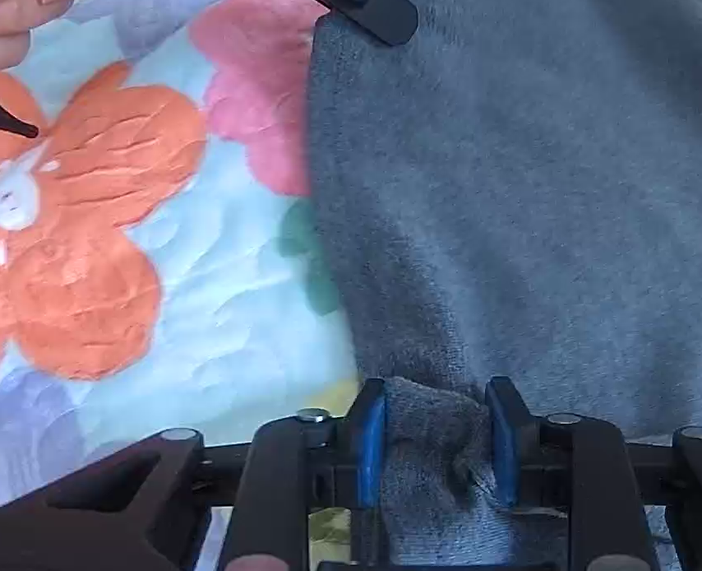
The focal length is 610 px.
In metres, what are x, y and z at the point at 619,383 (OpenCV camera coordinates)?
(0.078, 0.030, 0.167)

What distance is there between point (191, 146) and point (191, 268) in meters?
0.053

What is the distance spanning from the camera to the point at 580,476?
0.077 meters

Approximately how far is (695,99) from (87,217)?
0.814 ft

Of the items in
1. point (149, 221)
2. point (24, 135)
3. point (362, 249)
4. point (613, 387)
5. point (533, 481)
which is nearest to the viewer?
point (533, 481)

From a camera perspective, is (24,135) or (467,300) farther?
(24,135)

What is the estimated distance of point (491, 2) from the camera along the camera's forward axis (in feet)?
0.782

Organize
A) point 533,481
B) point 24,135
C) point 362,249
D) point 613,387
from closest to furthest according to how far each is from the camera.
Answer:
point 533,481
point 613,387
point 362,249
point 24,135

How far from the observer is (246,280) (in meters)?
0.201

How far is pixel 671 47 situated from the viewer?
22.8 cm

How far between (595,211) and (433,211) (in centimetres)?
5.8

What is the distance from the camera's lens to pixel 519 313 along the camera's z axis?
18.2 cm

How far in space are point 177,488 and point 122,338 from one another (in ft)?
0.414

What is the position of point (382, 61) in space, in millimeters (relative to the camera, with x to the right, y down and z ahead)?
(11, -85, 222)

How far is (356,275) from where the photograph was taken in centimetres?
19.0

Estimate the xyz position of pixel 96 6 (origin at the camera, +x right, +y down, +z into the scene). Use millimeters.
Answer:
(-143, -147, 288)

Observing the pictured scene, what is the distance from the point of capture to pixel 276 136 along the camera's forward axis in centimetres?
22.8

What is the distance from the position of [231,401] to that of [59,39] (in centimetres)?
22.0

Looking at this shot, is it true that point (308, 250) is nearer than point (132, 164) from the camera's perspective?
Yes

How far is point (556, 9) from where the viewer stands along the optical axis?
9.42 inches

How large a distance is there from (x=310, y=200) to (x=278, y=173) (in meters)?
0.018

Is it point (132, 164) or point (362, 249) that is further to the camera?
point (132, 164)

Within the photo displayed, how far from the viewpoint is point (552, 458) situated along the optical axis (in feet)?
0.306
